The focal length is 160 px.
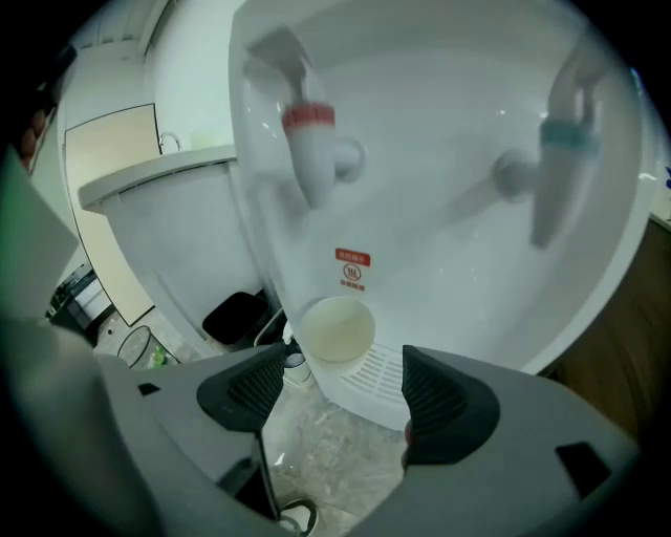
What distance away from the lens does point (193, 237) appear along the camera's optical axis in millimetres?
417

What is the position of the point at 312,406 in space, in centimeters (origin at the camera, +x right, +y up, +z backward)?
(-7.5, -42.6, -39.1)

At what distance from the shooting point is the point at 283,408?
0.383 meters

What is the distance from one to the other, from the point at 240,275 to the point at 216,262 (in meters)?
0.127

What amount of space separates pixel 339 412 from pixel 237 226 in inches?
28.99

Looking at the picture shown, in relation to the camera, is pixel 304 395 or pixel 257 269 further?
pixel 257 269

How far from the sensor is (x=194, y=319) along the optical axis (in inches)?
18.39

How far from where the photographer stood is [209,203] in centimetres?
43.2

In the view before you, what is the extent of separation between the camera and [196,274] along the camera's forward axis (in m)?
0.454

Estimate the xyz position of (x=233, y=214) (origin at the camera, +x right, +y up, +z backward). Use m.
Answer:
(-0.396, 0.202, -0.524)

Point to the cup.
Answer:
[339,326]

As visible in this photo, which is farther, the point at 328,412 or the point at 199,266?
the point at 199,266

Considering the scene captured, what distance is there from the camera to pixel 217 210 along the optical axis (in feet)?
1.527

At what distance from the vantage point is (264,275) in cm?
70.8

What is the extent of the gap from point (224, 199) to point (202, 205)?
0.271ft

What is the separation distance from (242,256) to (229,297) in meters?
0.186

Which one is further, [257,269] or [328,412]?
[257,269]

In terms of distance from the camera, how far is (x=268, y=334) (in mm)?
510
